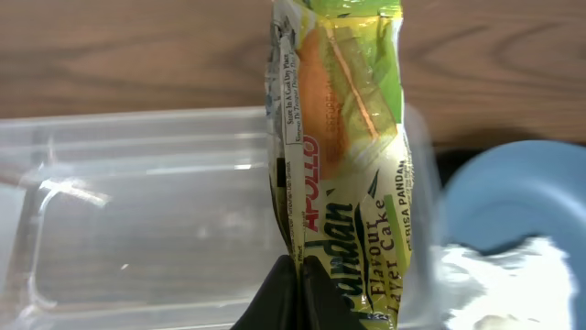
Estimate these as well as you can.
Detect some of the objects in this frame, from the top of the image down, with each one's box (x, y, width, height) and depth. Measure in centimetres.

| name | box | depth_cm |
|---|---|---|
| clear plastic container | [0, 107, 439, 223] | 26.5 |
| blue round lid | [446, 141, 140, 188] | 27.2 |
| white crumpled plastic | [440, 237, 139, 93] | 23.4 |

